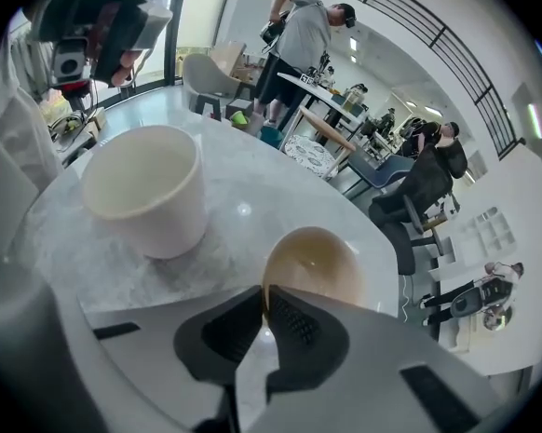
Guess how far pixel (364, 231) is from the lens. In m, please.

Approximately 0.250 m

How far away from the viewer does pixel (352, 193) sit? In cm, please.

Approximately 183.8 cm

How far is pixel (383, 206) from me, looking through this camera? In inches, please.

Approximately 34.4 in

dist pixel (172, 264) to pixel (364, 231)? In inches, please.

Approximately 12.3 in

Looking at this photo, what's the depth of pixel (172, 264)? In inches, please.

Approximately 4.8 in

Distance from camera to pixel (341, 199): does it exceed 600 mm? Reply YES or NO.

NO

